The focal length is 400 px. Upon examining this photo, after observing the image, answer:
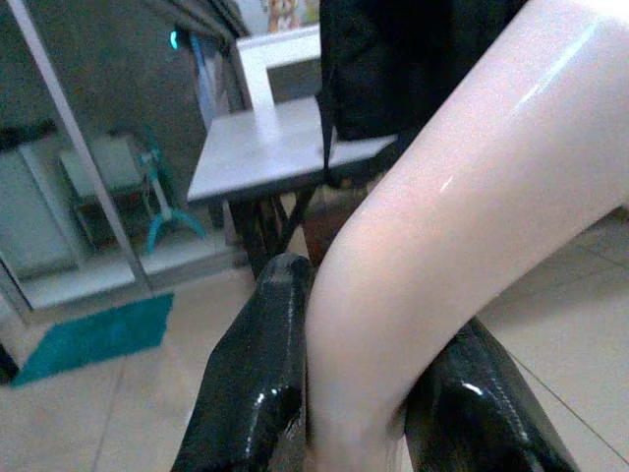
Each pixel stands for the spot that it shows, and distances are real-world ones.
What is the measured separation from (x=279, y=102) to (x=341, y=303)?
44.15 inches

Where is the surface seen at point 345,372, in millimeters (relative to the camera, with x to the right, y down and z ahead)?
(5, 22, 63)

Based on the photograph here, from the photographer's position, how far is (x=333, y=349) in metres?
0.063

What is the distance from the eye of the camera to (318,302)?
6.6 cm

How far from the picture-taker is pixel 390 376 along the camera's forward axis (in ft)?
0.203

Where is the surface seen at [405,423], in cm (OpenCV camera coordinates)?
(1.6, 3.4, 7.2)

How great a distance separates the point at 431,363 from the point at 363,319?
1.4 centimetres

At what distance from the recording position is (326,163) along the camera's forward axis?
0.626m

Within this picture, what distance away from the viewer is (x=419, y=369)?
0.063 metres

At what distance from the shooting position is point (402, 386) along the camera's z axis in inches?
2.50

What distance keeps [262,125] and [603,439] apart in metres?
0.966

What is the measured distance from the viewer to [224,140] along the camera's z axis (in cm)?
86.9

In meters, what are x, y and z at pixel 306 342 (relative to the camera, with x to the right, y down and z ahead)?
(-0.001, 0.019, 0.067)

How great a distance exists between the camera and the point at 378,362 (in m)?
0.061

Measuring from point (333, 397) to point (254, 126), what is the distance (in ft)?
2.967

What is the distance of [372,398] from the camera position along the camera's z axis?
0.064 m
